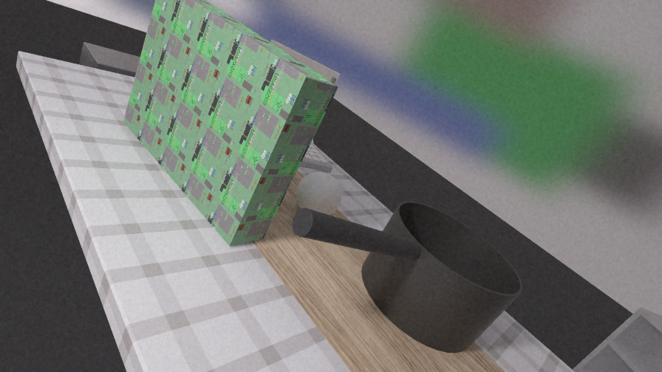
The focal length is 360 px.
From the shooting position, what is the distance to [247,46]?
1.172 feet

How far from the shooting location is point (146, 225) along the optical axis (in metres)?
0.361

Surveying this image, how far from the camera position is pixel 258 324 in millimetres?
321

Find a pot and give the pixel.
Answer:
(421,278)

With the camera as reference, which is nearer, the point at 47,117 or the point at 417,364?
the point at 417,364

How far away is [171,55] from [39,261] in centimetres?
114.4

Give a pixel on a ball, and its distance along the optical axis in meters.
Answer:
[319, 193], 0.493 meters

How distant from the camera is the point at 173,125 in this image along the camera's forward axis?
438 millimetres

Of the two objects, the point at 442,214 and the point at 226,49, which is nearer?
the point at 226,49

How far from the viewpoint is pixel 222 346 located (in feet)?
0.935

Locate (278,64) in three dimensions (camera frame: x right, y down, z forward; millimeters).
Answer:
(-48, -112, 334)

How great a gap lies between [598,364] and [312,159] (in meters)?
1.332

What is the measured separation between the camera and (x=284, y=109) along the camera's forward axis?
0.333 m

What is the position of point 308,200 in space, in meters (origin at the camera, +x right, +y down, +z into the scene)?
(-0.031, 0.020, 0.497)

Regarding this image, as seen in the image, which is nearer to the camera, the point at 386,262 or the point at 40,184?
the point at 386,262

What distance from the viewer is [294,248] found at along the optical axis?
1.453ft

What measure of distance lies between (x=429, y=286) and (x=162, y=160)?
0.353m

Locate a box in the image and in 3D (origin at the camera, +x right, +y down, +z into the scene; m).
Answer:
(224,114), at (-0.113, -0.076, 0.383)

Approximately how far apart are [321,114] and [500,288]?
316 millimetres

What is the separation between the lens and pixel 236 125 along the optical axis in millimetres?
372
